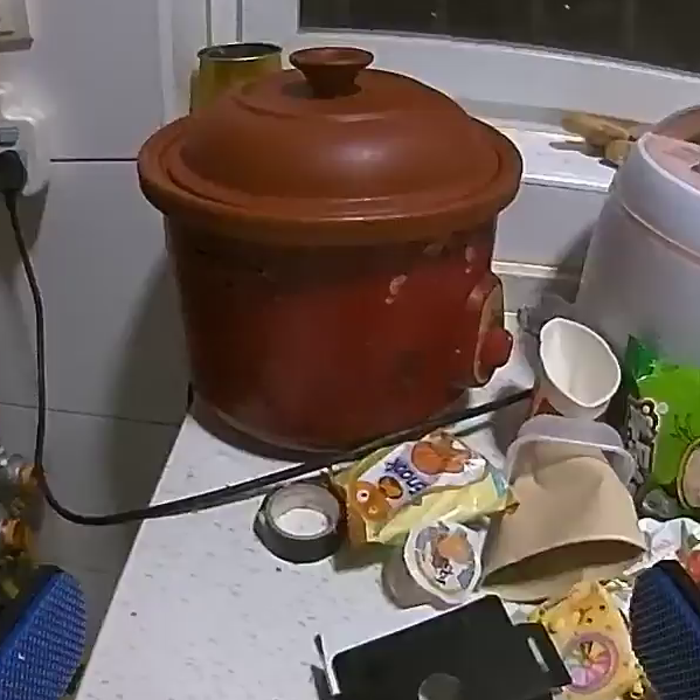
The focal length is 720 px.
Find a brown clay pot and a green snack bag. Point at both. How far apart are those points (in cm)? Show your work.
Brown clay pot: pixel (334, 275), depth ≈ 37.1 cm
Green snack bag: pixel (694, 451), depth ≈ 37.0 cm
Offset in the image plane ≈ 22.1 cm
Depth offset = 37.1 − 37.0 = 0.1 cm
Distance = √(offset in the image plane² + depth offset²) = √(22.1² + 0.1²) = 22.1 cm
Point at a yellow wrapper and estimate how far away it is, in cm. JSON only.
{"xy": [416, 486], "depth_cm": 40.4}
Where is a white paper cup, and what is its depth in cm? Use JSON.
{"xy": [577, 369], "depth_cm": 42.6}
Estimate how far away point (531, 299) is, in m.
0.61
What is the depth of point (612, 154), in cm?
58.8
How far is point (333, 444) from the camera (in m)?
0.45
